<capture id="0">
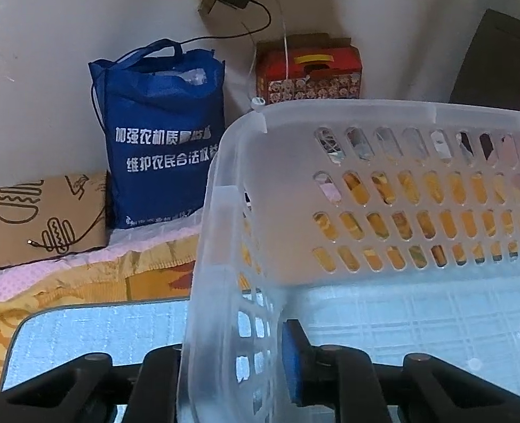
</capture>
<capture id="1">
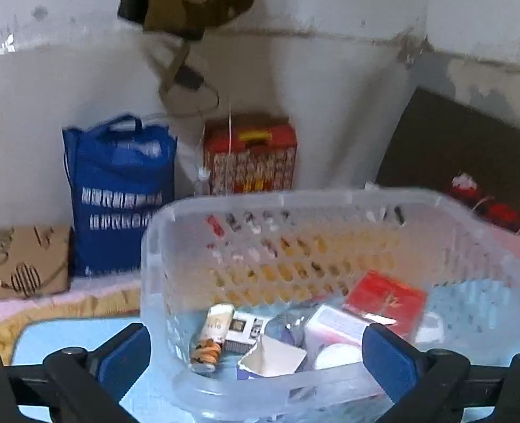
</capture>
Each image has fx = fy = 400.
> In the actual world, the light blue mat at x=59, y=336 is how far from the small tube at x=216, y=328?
15.5 centimetres
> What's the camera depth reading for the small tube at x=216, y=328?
33.3 centimetres
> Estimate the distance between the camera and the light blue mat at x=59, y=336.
33.1 centimetres
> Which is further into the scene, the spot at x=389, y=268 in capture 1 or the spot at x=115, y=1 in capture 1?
the spot at x=115, y=1 in capture 1
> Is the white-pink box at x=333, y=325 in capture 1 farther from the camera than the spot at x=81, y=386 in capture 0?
yes
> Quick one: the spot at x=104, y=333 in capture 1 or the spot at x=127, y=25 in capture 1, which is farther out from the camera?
the spot at x=127, y=25 in capture 1
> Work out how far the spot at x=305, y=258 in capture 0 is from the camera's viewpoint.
23.4 centimetres
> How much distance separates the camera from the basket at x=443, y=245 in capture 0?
22.7 centimetres
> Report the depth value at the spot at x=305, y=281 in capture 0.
24.5 centimetres
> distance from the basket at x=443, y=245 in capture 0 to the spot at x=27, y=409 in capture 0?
23.1 centimetres
